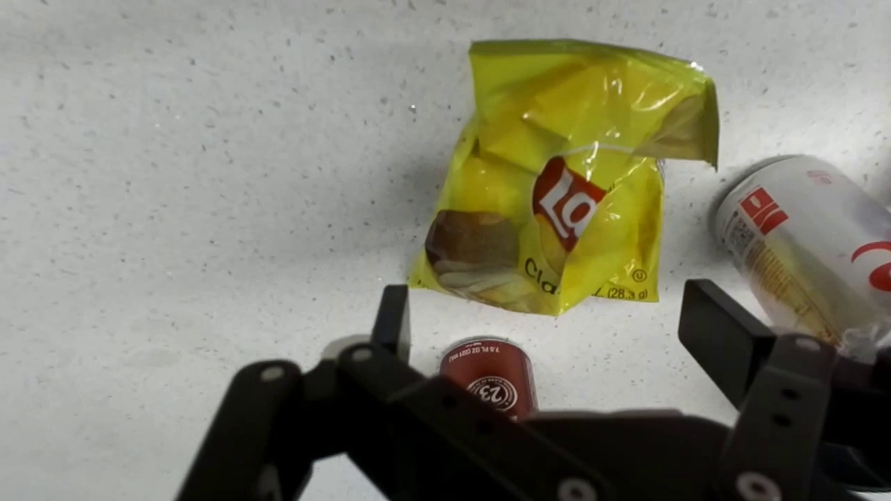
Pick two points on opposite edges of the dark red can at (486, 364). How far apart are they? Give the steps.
True size ≈ 5.4 cm
Edges: (455, 344), (535, 395)
Size in the image = √((535 - 455)² + (395 - 344)²) = 95 px
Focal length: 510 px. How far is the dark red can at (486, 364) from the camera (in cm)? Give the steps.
Distance from the camera = focal length × true size / size in the image = 510 × 5.4 / 95 = 29.0 cm
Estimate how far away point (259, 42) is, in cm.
19.4
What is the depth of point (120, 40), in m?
0.193
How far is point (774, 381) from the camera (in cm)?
9.3
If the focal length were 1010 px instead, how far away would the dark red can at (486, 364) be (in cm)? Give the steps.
Distance from the camera = focal length × true size / size in the image = 1010 × 5.4 / 95 = 57.4 cm
